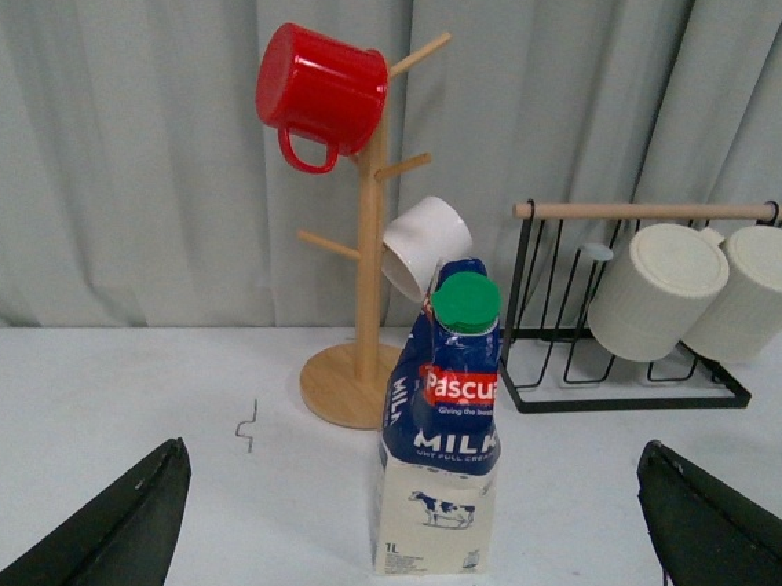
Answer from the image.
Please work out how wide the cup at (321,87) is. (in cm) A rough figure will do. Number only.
9
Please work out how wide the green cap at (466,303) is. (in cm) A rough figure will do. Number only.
3
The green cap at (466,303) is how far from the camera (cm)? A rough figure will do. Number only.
26
